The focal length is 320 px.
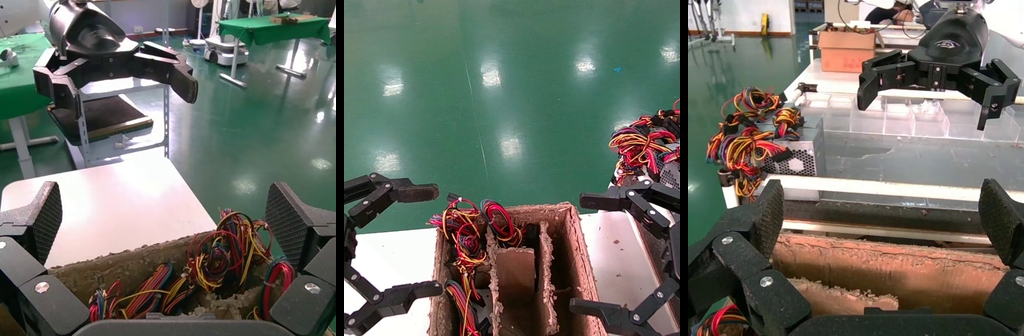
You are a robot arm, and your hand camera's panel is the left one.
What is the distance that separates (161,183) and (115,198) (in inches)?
6.23

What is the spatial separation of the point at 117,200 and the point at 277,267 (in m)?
0.609

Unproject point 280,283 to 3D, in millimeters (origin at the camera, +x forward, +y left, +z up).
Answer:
(399, -138, -144)

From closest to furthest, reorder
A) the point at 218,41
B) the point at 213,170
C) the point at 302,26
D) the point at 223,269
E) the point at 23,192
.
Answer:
1. the point at 223,269
2. the point at 23,192
3. the point at 213,170
4. the point at 302,26
5. the point at 218,41

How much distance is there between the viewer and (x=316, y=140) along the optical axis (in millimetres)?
2668

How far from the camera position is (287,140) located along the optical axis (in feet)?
8.734

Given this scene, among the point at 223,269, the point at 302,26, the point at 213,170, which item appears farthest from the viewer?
the point at 302,26

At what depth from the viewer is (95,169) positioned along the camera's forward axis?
1073 mm

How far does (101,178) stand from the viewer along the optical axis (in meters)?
1.030

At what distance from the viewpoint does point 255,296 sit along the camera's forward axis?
1.356ft

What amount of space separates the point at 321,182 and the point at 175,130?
1221 mm

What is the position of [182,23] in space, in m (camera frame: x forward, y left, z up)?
(5.705, -0.240, 2.589)

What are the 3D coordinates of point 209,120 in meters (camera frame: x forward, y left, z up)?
(2.981, -0.378, 0.447)

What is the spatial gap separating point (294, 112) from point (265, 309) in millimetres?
3024

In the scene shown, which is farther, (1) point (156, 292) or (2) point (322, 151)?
(2) point (322, 151)

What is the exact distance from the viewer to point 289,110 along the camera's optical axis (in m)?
3.183

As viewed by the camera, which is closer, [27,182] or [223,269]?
[223,269]

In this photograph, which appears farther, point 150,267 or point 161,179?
point 161,179

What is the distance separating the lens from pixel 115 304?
1.315ft

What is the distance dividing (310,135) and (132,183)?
2.197 meters

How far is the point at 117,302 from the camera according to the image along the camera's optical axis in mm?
419

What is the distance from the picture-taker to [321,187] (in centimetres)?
214.5

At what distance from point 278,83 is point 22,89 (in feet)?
10.729
